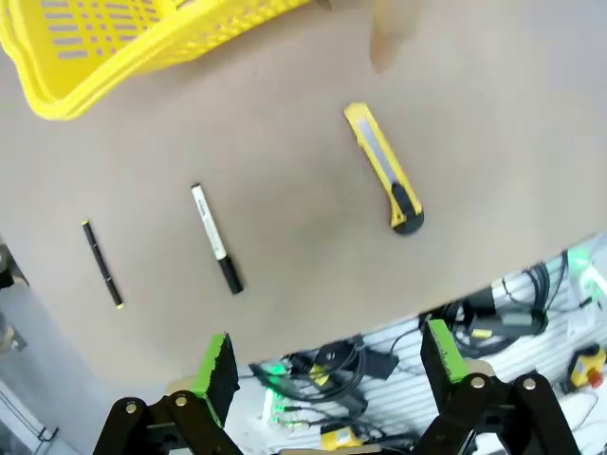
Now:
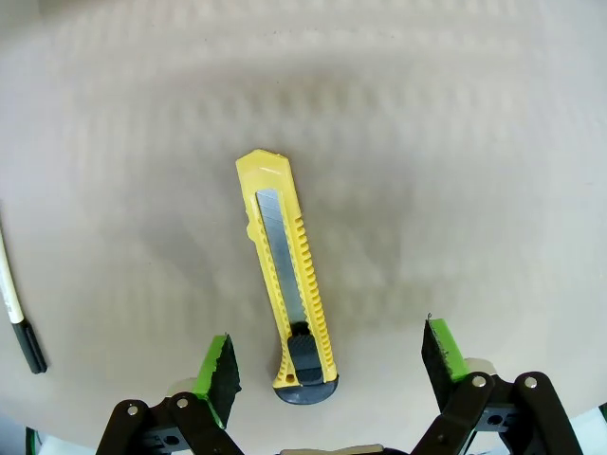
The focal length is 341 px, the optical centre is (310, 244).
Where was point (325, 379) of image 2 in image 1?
[418, 212]
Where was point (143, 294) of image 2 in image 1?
[310, 198]
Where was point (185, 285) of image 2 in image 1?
[333, 184]
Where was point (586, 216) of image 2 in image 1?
[524, 86]
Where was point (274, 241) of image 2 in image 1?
[371, 144]
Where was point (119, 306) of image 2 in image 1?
[296, 212]
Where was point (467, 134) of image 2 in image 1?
[439, 69]
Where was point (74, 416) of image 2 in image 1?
[264, 322]
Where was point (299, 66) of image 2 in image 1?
[356, 66]
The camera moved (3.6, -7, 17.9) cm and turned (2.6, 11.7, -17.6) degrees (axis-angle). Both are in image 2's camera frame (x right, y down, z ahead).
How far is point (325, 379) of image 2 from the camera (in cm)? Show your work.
In image 1: (418, 212)
Lens distortion: too large to triangulate
Depth ≈ 18.5 cm
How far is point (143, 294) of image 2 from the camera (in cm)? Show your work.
In image 1: (310, 198)
Lens distortion: too large to triangulate
Depth ≈ 17.8 cm
